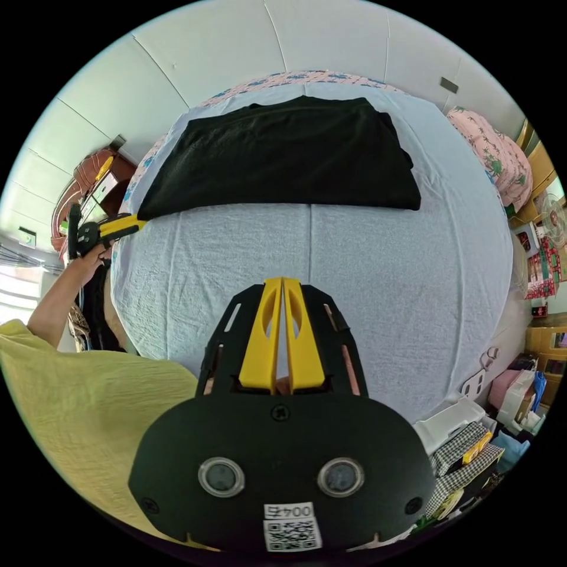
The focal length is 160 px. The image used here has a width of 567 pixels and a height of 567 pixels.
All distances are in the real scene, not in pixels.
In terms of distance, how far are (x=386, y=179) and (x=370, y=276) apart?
20.1cm

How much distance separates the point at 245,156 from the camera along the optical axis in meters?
0.307

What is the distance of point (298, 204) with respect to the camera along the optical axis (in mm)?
298

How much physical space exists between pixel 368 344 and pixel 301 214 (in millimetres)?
264

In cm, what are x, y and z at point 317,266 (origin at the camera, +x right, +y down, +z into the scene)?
(5.6, -3.5, 27.8)

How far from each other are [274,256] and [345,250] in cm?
12.7

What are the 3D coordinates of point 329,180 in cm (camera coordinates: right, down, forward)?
(8.6, -20.6, 27.2)

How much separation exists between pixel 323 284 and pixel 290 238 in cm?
10.4

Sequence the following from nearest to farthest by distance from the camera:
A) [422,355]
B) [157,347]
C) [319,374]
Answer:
[319,374], [422,355], [157,347]

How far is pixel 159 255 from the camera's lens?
0.344m

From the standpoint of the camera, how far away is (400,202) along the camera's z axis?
246mm

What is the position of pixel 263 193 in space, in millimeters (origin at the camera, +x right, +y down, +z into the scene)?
(-43, -190, 301)

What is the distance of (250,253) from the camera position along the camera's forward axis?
0.301 meters

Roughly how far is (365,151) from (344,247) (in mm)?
231

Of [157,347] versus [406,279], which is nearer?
[406,279]

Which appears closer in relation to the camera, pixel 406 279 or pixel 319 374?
pixel 319 374

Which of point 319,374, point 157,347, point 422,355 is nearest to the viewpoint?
point 319,374

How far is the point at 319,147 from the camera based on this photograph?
278 millimetres

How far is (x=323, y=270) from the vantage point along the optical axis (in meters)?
0.276

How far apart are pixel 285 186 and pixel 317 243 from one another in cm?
13.3

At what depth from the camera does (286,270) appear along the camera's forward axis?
11.26 inches

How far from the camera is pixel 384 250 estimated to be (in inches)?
10.23
